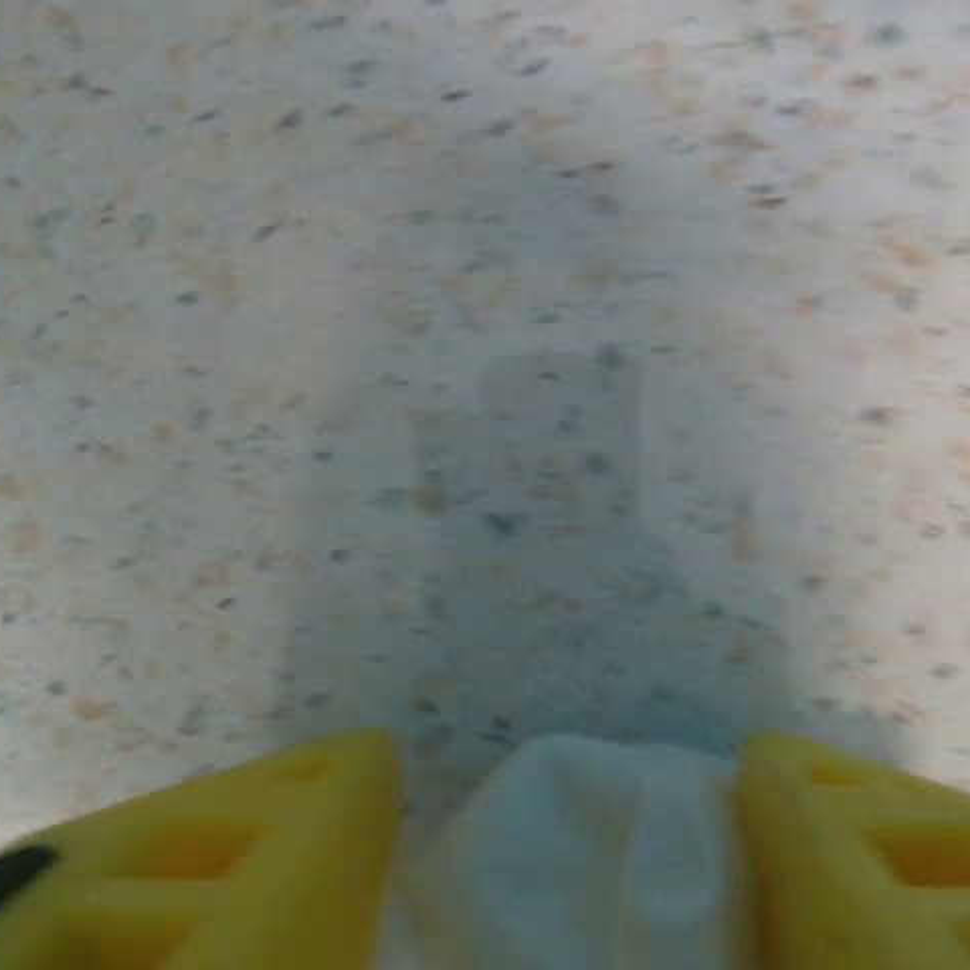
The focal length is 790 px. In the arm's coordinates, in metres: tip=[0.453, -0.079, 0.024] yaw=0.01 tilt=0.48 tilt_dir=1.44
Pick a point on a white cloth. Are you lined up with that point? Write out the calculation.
White cloth: at (591, 859)
Where the gripper would land: (564, 772)
Offset right in the image ≈ 0.002 m
Offset up in the image ≈ -0.006 m
Image right, in the arm's axes = (cos(yaw), sin(yaw)) = (cos(0.01), sin(0.01)) = (1.000, 0.010)
Image up, in the arm's axes = (-sin(yaw), cos(yaw)) = (-0.010, 1.000)
Move = offset right * image right + offset up * image up = 0.002 * (1.000, 0.010) + (-0.006) * (-0.010, 1.000) = (0.002, -0.006) m
Target = tip + move = (0.453, -0.079) + (0.002, -0.006) = (0.455, -0.085) m
Distance to move = sqrt(0.002^2 + (-0.006)^2) = 0.006 m
Lined up (within 0.02 m)? 0.006 < 0.02, so yes
